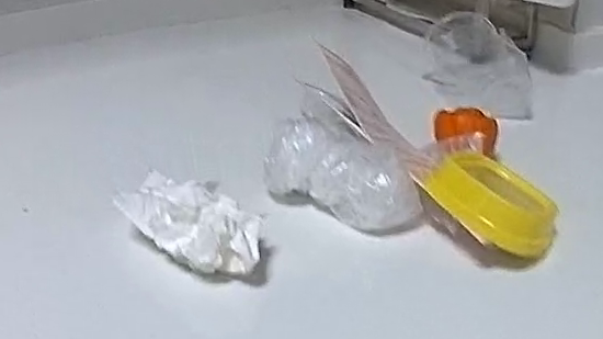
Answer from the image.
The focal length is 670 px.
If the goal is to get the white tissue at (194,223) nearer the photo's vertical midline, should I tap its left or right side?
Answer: left
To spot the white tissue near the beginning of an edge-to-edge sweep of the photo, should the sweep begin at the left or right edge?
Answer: left
